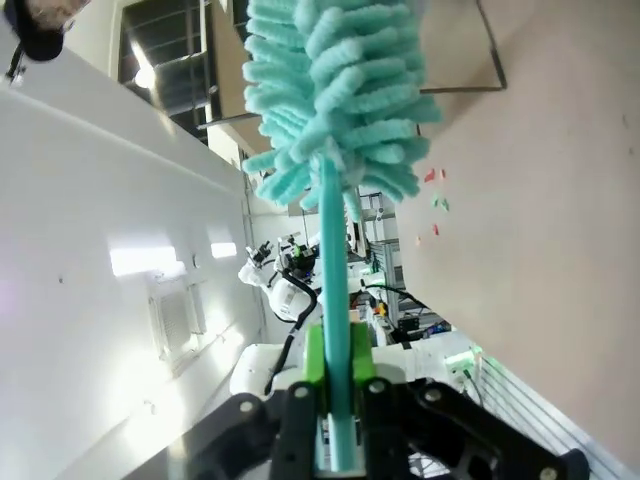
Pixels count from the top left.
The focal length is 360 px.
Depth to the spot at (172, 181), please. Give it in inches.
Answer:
137.5 in
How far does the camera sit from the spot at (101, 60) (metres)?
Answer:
4.805 m
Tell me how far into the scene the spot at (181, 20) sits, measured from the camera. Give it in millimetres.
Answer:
5559 mm
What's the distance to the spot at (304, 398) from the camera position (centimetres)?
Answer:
10.2 cm
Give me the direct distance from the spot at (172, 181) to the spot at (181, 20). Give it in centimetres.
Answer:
432.9 cm
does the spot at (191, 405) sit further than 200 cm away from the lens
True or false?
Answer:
true
